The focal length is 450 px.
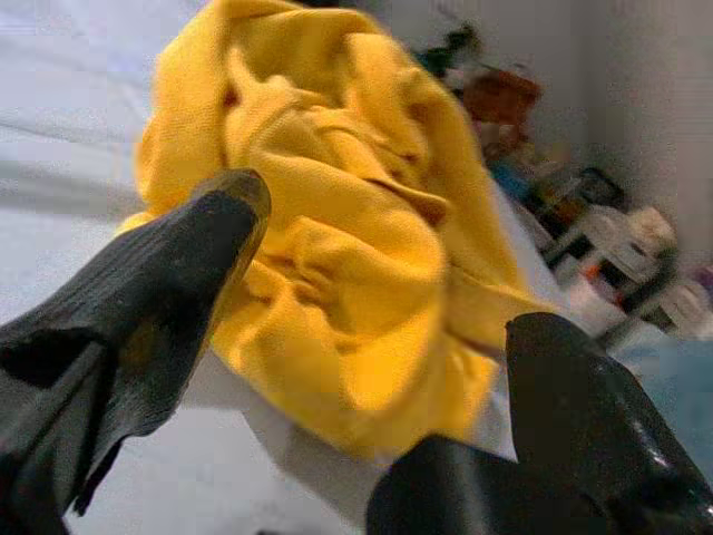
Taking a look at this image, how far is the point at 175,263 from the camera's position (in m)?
0.06

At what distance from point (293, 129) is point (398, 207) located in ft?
0.15

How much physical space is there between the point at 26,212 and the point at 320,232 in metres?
0.11

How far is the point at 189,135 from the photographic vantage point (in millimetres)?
143

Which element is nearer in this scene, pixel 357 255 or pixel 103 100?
pixel 357 255

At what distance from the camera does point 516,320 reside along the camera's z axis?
0.333 feet

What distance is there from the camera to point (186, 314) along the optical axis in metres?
0.06

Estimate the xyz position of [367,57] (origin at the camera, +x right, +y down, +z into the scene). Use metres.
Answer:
(0.006, -0.078, 0.173)

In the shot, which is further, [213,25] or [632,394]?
[213,25]

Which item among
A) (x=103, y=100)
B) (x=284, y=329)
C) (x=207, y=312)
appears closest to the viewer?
(x=207, y=312)

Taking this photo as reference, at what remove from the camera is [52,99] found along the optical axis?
0.719 feet

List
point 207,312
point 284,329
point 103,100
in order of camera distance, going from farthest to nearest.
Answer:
point 103,100
point 284,329
point 207,312

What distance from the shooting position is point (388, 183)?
16.1cm

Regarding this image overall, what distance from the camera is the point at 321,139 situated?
15.7 centimetres

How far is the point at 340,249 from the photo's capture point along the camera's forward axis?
0.15 meters

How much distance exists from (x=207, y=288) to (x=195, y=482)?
0.298 feet

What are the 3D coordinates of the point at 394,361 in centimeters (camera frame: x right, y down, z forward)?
(1.4, 3.3, 14.6)

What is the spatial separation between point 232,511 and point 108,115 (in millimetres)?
204

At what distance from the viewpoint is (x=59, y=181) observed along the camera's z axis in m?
0.18

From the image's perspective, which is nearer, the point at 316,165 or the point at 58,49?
the point at 316,165

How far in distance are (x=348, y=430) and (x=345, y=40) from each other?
14.7 centimetres

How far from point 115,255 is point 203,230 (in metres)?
0.01

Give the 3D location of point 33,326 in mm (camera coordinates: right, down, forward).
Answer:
(-38, 8, 53)
